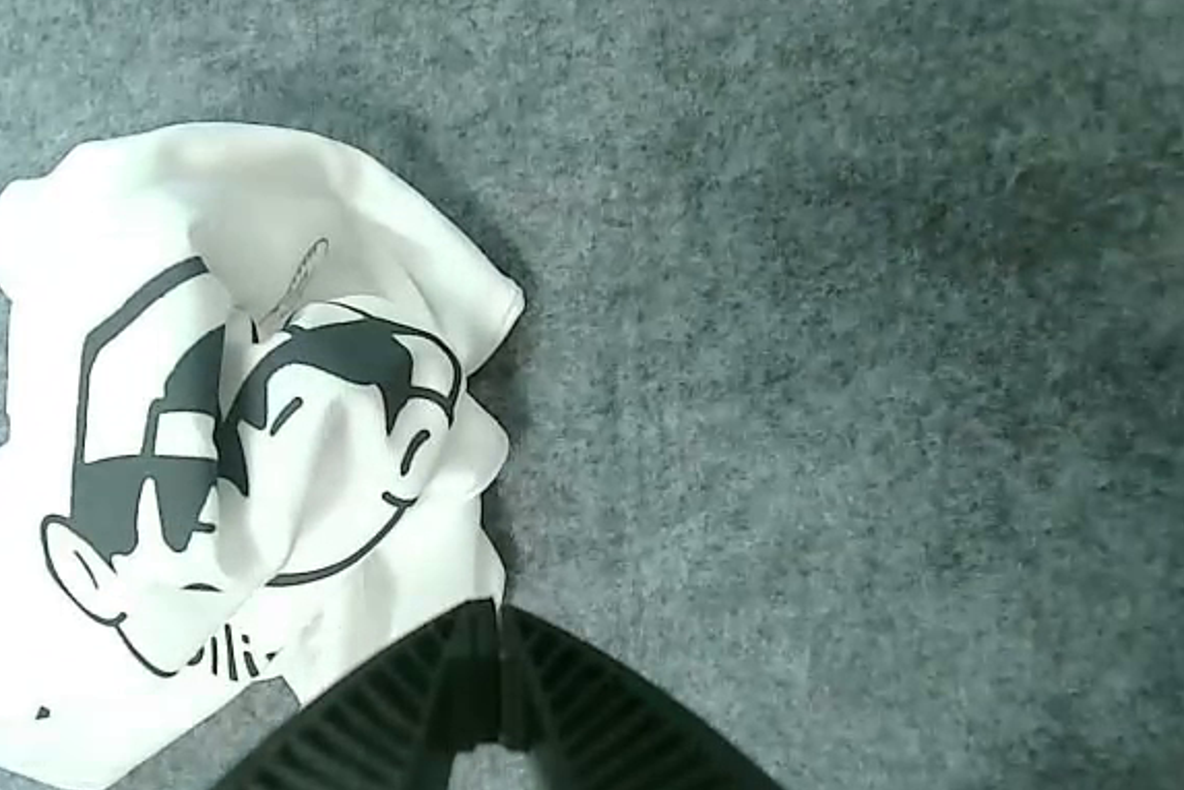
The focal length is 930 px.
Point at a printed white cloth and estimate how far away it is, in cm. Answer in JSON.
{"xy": [228, 499], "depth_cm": 18.3}
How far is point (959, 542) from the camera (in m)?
0.241
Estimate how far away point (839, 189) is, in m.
0.235
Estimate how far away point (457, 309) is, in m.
0.238
